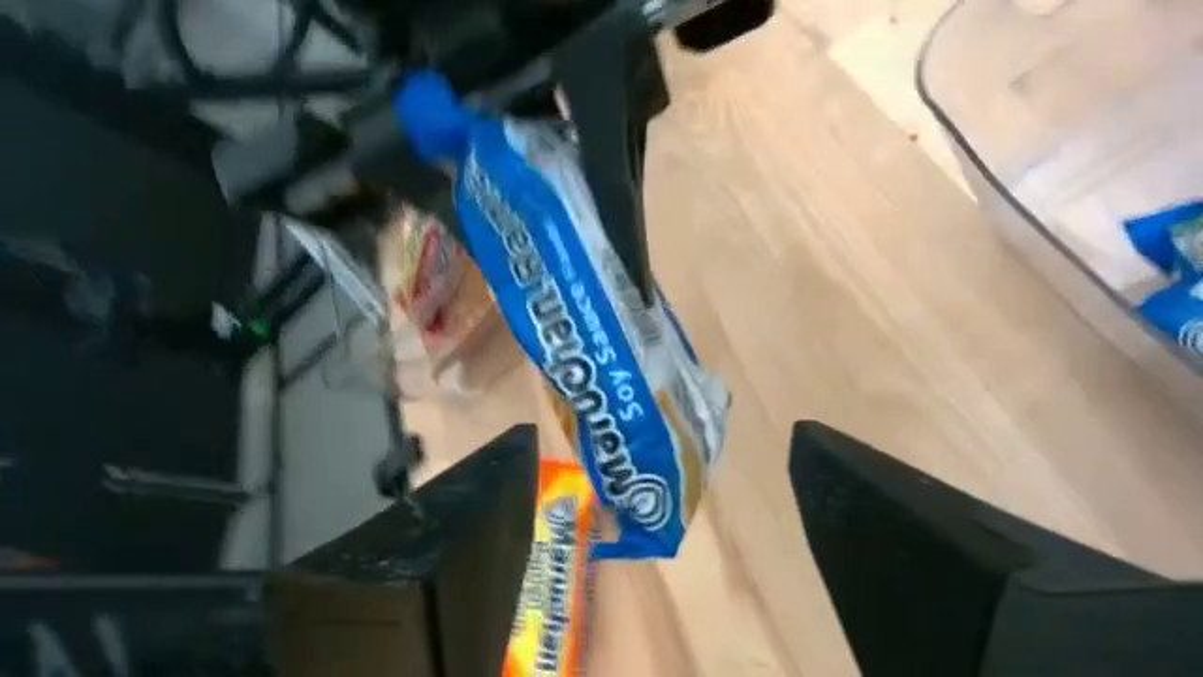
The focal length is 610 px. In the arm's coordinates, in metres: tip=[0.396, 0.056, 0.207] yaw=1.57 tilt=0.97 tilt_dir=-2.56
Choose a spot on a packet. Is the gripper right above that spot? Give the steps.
Packet: at (585, 378)
Going straight down, the gripper lands at: (931, 533)
Error right in the image ≈ -0.036 m
Error up in the image ≈ 0.026 m
Image right, in the arm's axes = (cos(yaw), sin(yaw)) = (cos(1.57), sin(1.57)) = (0.001, 1.000)
Image up, in the arm's axes = (-sin(yaw), cos(yaw)) = (-1.000, 0.001)
Move = error right · image right + error up · image up = -0.036 · (0.001, 1.000) + 0.026 · (-1.000, 0.001) = (-0.026, -0.036) m
Target = tip + move = (0.396, 0.056) + (-0.026, -0.036) = (0.370, 0.020) m
Length of the move = √((-0.026)² + (-0.036)²) = 0.044 m
Lined up (within 0.02 m)? 0.044 ≥ 0.02, so no
